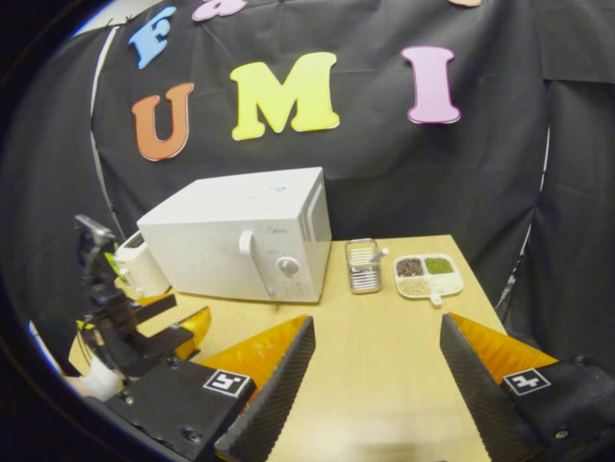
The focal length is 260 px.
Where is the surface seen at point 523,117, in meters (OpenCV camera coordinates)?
(0.699, -0.444, 0.536)

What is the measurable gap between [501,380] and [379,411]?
34.6 centimetres

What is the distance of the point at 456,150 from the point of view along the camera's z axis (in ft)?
2.179

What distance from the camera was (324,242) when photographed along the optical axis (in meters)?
0.668

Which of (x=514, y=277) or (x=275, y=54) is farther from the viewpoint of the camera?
(x=514, y=277)

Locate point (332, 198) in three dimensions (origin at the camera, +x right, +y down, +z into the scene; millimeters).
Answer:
(80, -122, 831)

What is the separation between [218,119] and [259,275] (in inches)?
23.91

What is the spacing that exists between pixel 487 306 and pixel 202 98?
105.0 centimetres

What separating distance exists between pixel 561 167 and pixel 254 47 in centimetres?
115.7

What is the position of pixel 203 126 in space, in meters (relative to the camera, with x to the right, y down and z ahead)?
(-0.378, -0.386, 0.746)

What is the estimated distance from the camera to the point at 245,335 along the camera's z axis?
1.635ft

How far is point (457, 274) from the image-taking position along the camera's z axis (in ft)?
1.693

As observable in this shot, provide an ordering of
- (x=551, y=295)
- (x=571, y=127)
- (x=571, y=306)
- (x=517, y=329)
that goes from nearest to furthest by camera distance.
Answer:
(x=571, y=127), (x=571, y=306), (x=551, y=295), (x=517, y=329)

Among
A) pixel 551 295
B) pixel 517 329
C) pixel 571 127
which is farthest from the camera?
pixel 517 329

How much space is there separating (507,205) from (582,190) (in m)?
0.309

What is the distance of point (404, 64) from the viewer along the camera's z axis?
22.66 inches

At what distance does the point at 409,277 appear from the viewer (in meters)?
0.552

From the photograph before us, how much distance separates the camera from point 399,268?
23.36 inches

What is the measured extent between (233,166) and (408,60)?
690mm

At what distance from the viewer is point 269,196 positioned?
54.0cm

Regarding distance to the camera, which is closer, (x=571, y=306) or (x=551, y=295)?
(x=571, y=306)

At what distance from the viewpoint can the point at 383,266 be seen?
2.091 ft

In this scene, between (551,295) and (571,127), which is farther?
(551,295)
